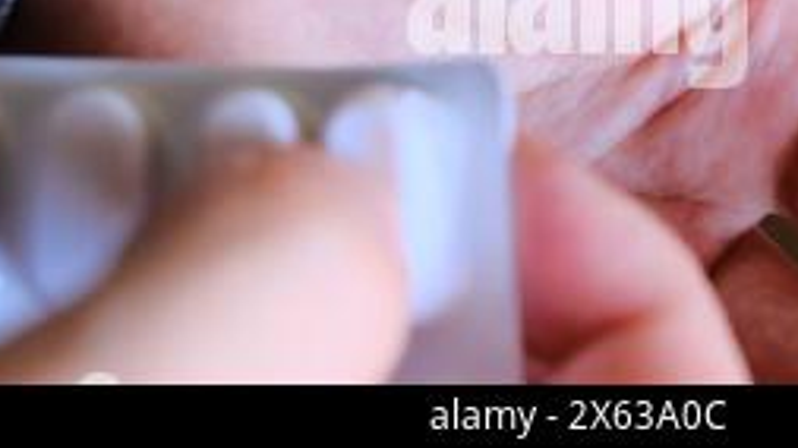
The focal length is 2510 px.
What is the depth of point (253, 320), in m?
0.171
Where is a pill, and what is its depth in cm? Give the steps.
Position in the image: (417, 184)
Opposite edges: (380, 89), (452, 301)
Span in pixels = sqrt((452 - 380)**2 + (301 - 89)**2) = 224 px
True span ~ 1.7 cm
Depth = focal length * true span / span in pixels = 2510 * 1.7 / 224 = 19.0 cm
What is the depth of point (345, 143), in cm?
19.0
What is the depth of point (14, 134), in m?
0.196
